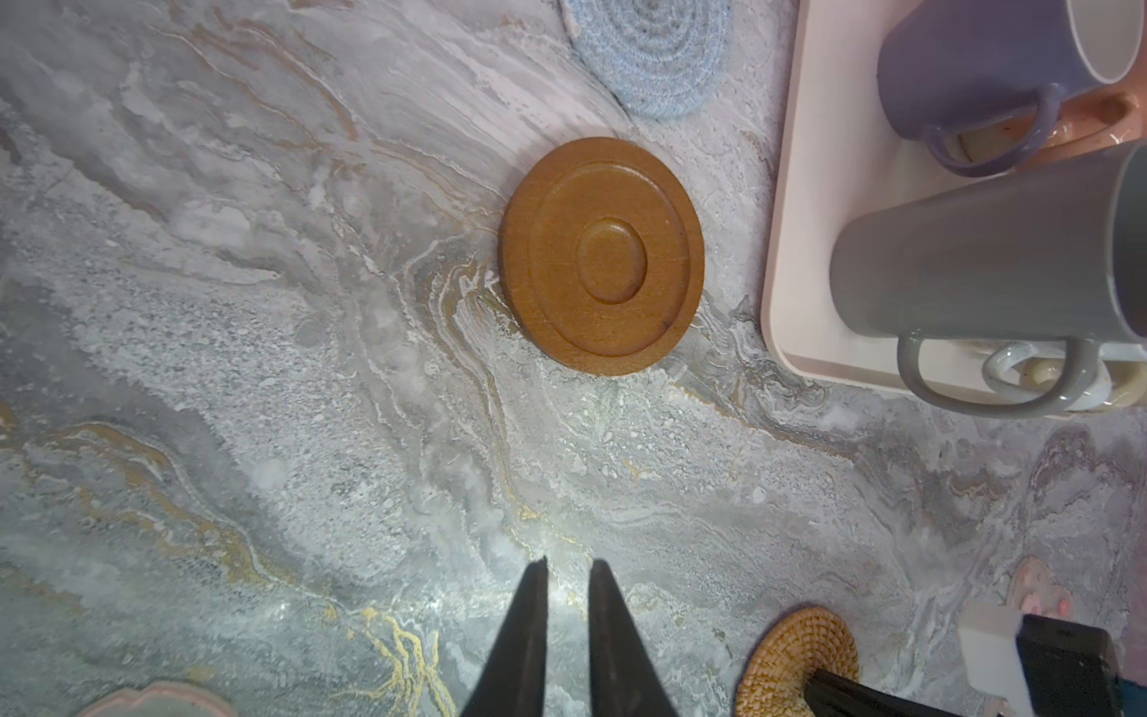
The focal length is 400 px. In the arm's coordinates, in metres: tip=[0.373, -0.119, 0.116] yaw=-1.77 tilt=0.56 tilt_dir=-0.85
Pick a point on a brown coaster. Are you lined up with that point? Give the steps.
Brown coaster: at (603, 245)
Spot straight below the gripper: (487, 459)
Offset right in the image ~ 0.058 m
Offset up in the image ~ 0.096 m
Image right, in the arm's axes = (cos(yaw), sin(yaw)) = (cos(-1.77), sin(-1.77)) = (-0.198, -0.980)
Image up, in the arm's axes = (-sin(yaw), cos(yaw)) = (0.980, -0.198)
Move = offset right * image right + offset up * image up = 0.058 * (-0.198, -0.980) + 0.096 * (0.980, -0.198) = (0.083, -0.076) m
Goal = tip + move = (0.373, -0.119) + (0.083, -0.076) = (0.456, -0.195) m
Distance to move = sqrt(0.083**2 + (-0.076)**2) = 0.113 m
Lined up (within 0.02 m)? 0.113 >= 0.02, so no
